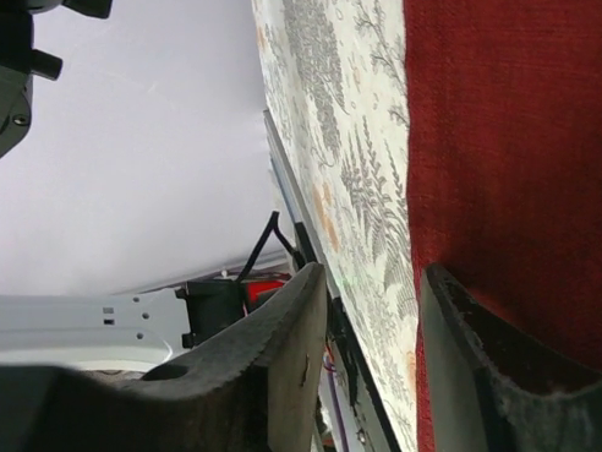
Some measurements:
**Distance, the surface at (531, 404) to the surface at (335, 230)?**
~360 millimetres

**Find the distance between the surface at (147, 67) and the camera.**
~651 millimetres

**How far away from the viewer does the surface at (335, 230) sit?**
~404 millimetres

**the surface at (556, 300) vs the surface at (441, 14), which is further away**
the surface at (441, 14)

